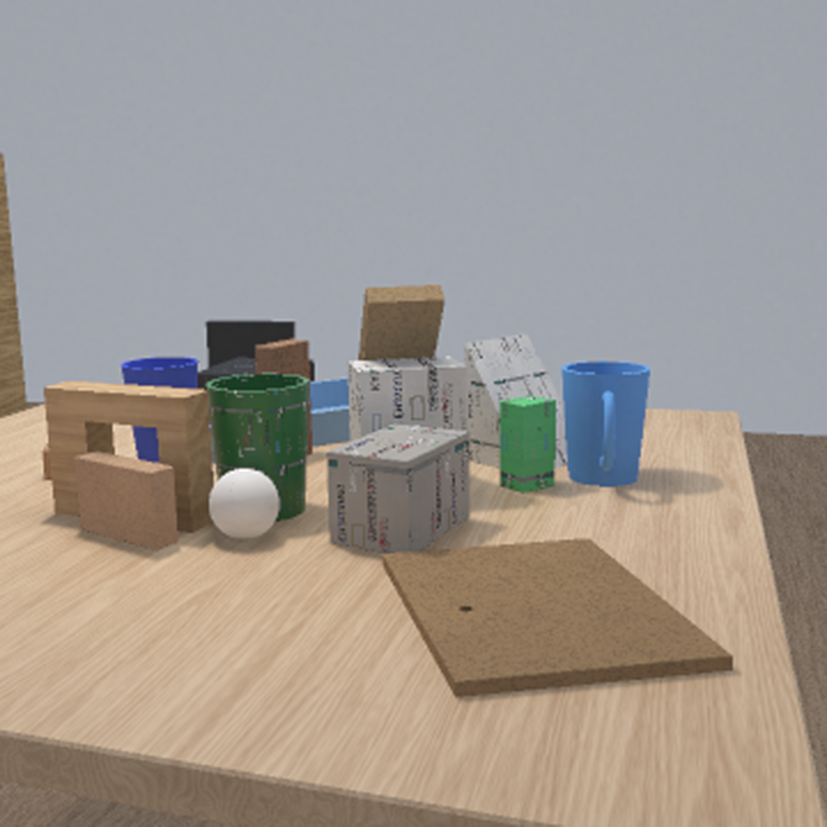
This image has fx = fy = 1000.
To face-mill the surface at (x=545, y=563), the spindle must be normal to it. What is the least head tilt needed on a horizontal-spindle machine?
about 90°

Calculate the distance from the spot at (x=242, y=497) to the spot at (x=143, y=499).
about 79 mm

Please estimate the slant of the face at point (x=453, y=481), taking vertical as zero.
about 0°

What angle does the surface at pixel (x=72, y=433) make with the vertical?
about 0°

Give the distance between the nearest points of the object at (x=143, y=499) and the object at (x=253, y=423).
about 63 mm

